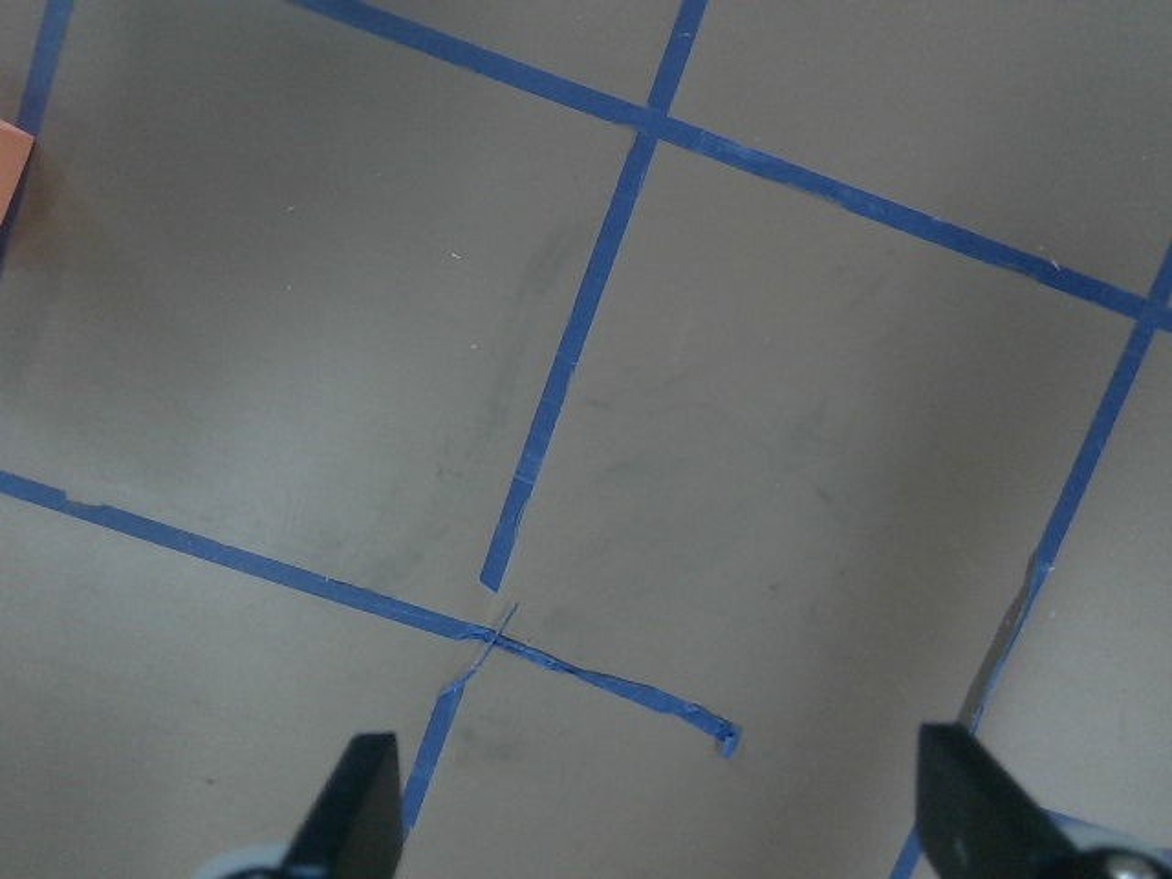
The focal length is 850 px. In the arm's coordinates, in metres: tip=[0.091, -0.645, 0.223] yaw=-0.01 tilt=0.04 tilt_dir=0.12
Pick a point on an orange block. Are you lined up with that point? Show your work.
Orange block: at (13, 141)
Spot straight below the gripper: (602, 522)
Offset right in the picture ≈ -0.236 m
Offset up in the picture ≈ 0.167 m
Picture right, in the arm's axes = (cos(yaw), sin(yaw)) = (cos(-0.01), sin(-0.01)) = (1.000, -0.010)
Picture up, in the arm's axes = (-sin(yaw), cos(yaw)) = (0.010, 1.000)
Move = offset right × picture right + offset up × picture up = -0.236 × (1.000, -0.010) + 0.167 × (0.010, 1.000) = (-0.234, 0.169) m
Target = tip + move = (0.091, -0.645) + (-0.234, 0.169) = (-0.143, -0.476) m
Length of the move = √((-0.234)² + 0.169²) = 0.289 m
Lined up (within 0.02 m)? 0.289 ≥ 0.02, so no
